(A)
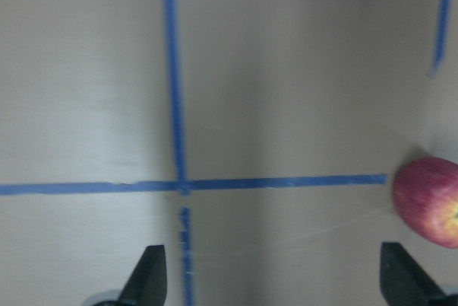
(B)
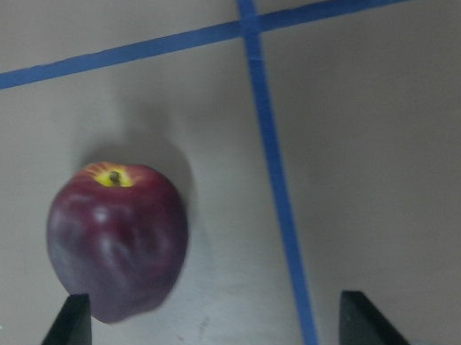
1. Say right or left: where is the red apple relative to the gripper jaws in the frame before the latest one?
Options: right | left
right
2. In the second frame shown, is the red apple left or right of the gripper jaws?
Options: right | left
left
